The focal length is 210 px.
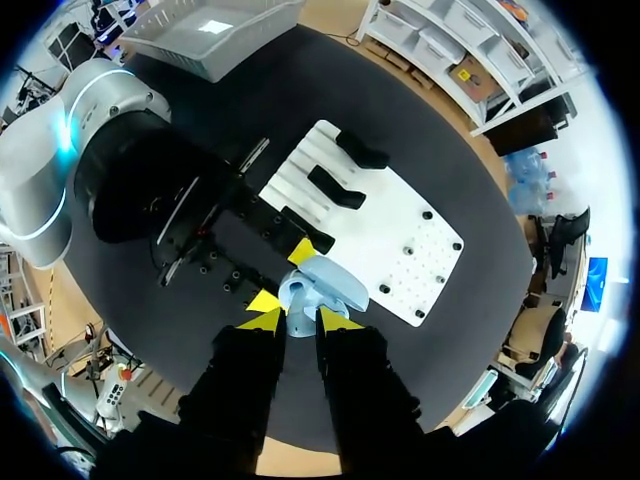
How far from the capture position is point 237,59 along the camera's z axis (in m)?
0.234

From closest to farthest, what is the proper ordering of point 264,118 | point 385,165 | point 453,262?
point 385,165 < point 264,118 < point 453,262

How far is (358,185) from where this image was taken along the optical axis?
259 millimetres

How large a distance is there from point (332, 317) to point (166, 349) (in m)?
0.304

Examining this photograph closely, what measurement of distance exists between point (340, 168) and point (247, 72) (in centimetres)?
21.7

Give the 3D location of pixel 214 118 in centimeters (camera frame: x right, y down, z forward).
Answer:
(-13.1, -16.2, 24.6)

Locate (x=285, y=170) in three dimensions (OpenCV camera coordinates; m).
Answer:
(-0.027, -0.076, 0.249)

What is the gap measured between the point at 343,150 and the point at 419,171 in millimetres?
123

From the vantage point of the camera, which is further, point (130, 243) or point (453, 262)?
point (453, 262)

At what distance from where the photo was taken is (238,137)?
250 mm

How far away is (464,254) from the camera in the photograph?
11.19 inches

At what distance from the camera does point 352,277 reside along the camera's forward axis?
118 mm

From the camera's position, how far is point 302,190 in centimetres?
25.1

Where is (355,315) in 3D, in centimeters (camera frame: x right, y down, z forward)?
(6.4, 11.0, 26.5)

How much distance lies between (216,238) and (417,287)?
281 millimetres

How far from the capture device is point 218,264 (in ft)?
0.436

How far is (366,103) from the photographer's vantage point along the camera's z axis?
0.883 feet

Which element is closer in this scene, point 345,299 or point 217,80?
point 345,299

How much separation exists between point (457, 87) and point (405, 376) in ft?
5.738

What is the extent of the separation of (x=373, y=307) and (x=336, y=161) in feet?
0.656

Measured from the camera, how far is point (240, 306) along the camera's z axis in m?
0.250

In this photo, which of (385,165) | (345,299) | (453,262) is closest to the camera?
(345,299)

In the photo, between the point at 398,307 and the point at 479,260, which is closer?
the point at 398,307
